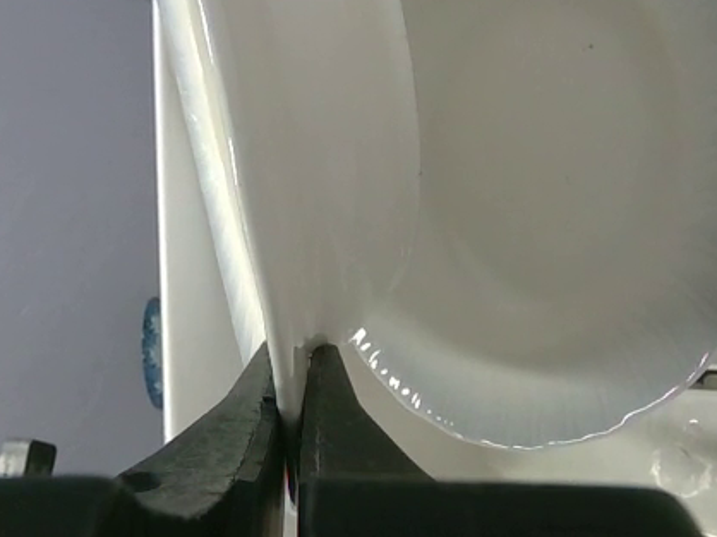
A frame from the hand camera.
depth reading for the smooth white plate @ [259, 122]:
4.3 in
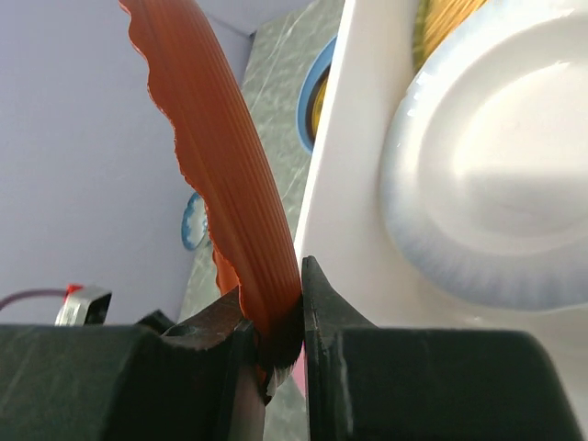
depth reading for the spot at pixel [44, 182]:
24.5 in
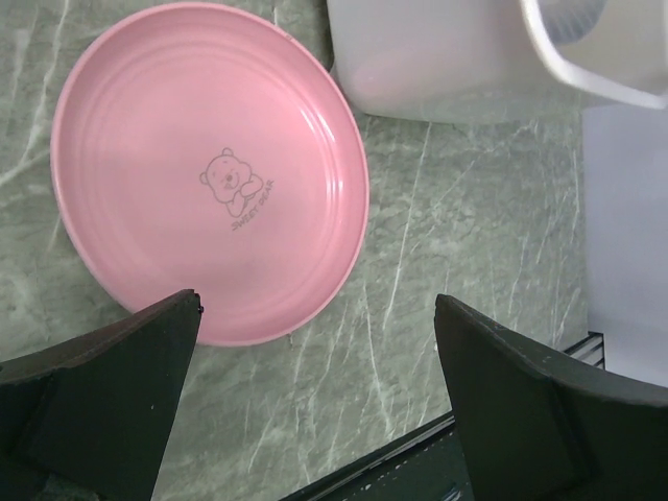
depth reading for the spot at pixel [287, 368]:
11.6 in
